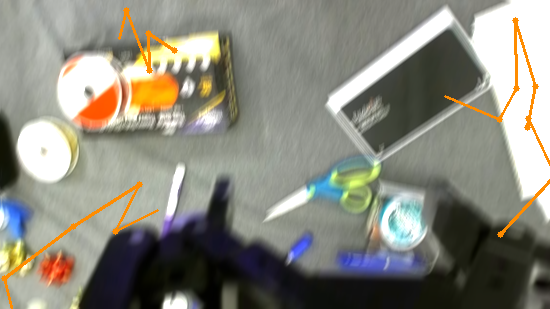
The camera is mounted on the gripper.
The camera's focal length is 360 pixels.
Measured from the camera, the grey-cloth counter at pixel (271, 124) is 0.568 meters away.
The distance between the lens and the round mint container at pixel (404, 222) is 0.542 meters.
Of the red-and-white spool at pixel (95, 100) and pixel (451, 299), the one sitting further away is the red-and-white spool at pixel (95, 100).
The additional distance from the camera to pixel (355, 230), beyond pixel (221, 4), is 0.090 meters.
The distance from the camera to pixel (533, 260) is 0.103 meters.
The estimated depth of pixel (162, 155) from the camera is 0.607 meters.
